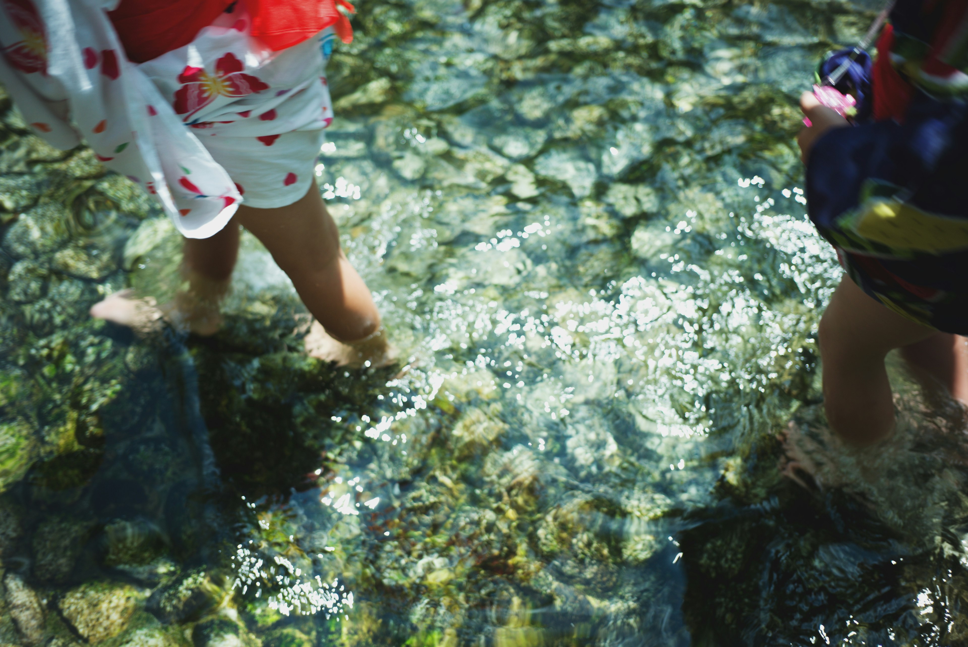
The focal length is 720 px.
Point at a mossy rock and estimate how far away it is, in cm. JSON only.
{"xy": [186, 598], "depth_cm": 96.7}
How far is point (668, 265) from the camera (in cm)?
132.0
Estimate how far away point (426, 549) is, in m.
1.017
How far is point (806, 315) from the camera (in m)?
1.231
